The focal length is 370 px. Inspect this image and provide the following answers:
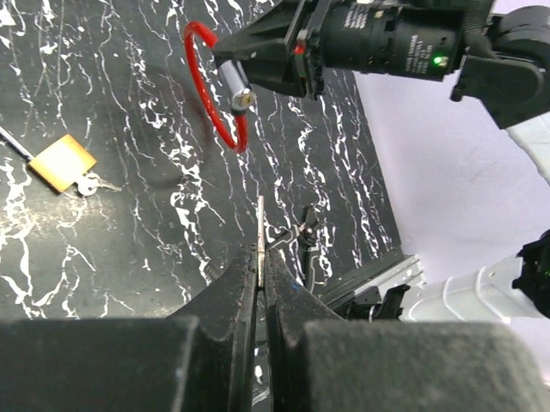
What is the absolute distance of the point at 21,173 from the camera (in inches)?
15.47

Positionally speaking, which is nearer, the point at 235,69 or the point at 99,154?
the point at 235,69

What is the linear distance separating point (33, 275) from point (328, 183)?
519 millimetres

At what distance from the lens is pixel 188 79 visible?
1.847ft

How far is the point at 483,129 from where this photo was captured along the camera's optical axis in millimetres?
730

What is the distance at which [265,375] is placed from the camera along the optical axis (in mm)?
551

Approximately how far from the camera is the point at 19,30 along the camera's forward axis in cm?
41.9

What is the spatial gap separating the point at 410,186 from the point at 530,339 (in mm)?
390

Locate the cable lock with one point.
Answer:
(204, 95)

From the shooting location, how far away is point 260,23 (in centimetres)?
34.2

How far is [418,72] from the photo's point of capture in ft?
1.035

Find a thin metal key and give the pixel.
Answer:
(260,225)

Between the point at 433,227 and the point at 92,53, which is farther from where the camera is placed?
the point at 433,227

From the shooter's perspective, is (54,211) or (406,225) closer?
(54,211)

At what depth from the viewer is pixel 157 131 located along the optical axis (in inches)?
20.16

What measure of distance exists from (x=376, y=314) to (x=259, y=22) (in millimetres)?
487

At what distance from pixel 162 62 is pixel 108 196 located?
220mm

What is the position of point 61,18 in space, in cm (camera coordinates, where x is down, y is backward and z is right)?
(-23.4, -45.3, -26.6)

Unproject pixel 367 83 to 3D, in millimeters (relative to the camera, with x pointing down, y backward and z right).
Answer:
(-289, -883, 218)
